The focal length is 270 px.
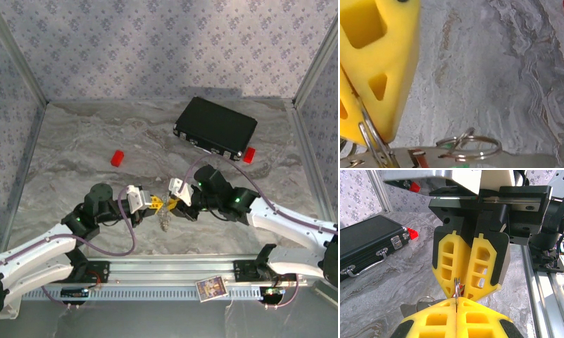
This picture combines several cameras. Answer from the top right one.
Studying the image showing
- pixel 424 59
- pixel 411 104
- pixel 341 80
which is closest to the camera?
pixel 341 80

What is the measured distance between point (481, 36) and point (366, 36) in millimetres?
283

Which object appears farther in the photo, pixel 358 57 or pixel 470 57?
pixel 470 57

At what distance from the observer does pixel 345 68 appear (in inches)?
2.47

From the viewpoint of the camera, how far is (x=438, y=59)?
32.1 centimetres

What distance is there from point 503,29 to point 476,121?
134 mm

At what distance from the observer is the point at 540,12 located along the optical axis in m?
0.37

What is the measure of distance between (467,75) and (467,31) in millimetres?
68

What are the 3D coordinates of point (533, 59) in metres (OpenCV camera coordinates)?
(0.092, -0.027, 0.327)

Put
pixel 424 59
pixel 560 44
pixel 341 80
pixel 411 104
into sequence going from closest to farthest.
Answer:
1. pixel 341 80
2. pixel 411 104
3. pixel 424 59
4. pixel 560 44

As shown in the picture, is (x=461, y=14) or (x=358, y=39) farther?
(x=461, y=14)

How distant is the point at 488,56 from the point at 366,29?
265mm

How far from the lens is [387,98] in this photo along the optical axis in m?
0.07

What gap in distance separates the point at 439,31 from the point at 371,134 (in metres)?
0.29

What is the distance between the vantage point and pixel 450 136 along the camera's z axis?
10.51 inches

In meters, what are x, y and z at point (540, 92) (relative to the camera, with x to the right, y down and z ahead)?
(0.093, 0.010, 0.303)

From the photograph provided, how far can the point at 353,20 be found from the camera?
0.217 ft

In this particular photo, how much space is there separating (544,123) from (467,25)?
15.4 cm

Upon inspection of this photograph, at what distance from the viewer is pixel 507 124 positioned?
0.28 meters

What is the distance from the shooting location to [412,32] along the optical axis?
0.226 feet

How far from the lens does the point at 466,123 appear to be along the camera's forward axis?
27.7 centimetres

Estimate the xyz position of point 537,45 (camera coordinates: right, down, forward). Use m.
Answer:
(0.099, -0.044, 0.340)

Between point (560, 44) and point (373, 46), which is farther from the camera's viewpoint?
point (560, 44)
